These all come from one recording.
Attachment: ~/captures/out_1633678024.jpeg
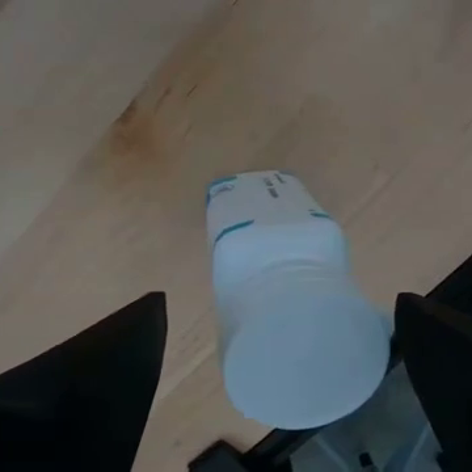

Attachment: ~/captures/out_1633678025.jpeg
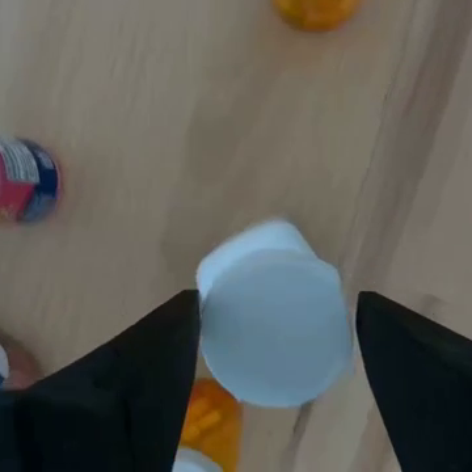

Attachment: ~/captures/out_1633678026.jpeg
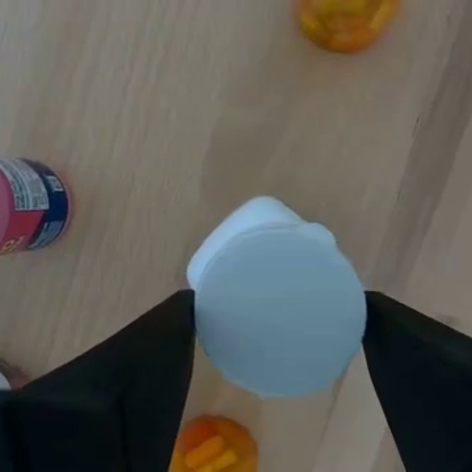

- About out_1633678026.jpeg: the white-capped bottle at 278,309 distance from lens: 94 millimetres
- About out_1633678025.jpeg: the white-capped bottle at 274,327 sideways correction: left by 3 millimetres
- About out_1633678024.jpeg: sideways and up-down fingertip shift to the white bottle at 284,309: left by 2 millimetres, then up by 10 millimetres
